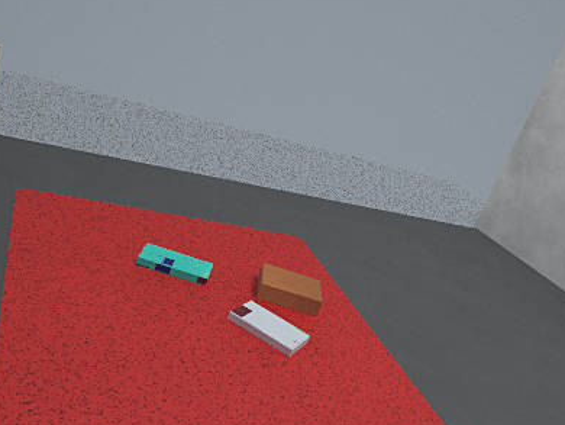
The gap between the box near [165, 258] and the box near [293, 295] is 4.6 cm.
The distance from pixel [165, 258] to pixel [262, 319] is 10.7 cm.
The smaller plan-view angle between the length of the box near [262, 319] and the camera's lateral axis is 30 deg.
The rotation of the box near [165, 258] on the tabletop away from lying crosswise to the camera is 2 deg.
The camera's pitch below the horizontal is 18 deg.
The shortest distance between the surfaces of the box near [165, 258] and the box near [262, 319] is 4.2 cm.
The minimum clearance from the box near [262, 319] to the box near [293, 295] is 2.0 cm.
